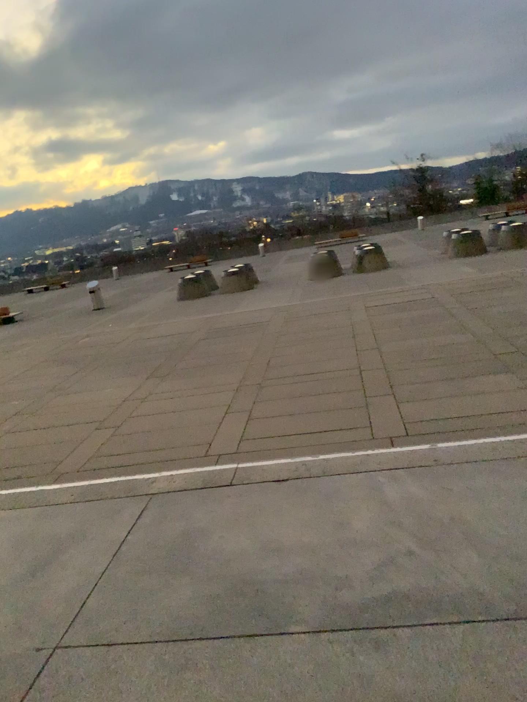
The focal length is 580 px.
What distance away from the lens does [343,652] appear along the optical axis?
2.16 metres

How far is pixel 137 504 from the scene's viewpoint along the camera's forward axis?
144 inches

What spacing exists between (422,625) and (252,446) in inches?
95.1

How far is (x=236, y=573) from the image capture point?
2.76 m

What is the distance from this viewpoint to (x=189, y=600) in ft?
8.57

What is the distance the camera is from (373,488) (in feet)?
11.1

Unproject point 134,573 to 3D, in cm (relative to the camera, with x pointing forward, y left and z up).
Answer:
(290, 63, -114)

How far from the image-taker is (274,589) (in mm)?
2586

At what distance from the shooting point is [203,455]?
4.53 meters

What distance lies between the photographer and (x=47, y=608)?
2.72 m

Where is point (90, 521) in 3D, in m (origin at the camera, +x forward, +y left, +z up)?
(3.52, 1.04, -1.07)

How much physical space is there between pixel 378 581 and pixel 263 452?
196 centimetres

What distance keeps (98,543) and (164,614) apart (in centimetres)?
86

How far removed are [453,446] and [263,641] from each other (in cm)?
185

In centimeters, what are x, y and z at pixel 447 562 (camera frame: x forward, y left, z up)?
(257, -81, -96)

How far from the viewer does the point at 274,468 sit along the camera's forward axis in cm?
389
